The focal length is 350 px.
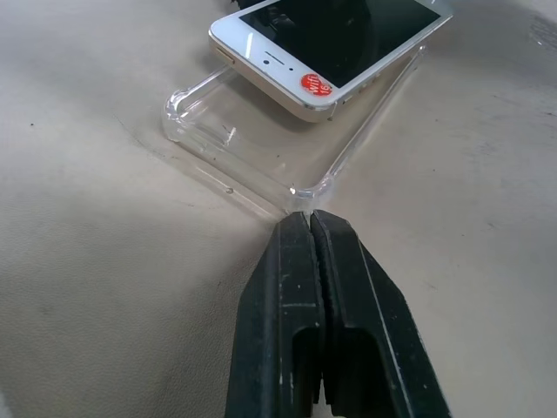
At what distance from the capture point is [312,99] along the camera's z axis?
0.108m

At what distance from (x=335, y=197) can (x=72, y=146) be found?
0.083m

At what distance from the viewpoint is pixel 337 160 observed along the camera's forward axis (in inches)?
4.65

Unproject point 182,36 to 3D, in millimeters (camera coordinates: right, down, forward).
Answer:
(-39, -72, 140)

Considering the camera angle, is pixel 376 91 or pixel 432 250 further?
pixel 376 91

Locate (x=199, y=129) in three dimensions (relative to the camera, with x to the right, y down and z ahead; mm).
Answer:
(-26, -27, 114)

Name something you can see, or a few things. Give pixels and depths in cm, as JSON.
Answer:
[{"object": "case", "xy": [262, 144], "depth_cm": 11.7}]

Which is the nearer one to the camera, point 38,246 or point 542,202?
point 38,246

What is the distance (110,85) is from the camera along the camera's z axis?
12.0cm

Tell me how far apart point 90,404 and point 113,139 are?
0.075 m

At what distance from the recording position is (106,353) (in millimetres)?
78

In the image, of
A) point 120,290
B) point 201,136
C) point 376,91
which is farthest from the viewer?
point 376,91

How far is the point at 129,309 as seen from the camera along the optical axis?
84 mm

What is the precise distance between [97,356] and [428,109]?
0.468 feet

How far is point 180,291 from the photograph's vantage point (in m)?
0.088

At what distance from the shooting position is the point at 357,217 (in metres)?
0.108

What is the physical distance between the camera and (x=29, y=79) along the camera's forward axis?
0.115 metres
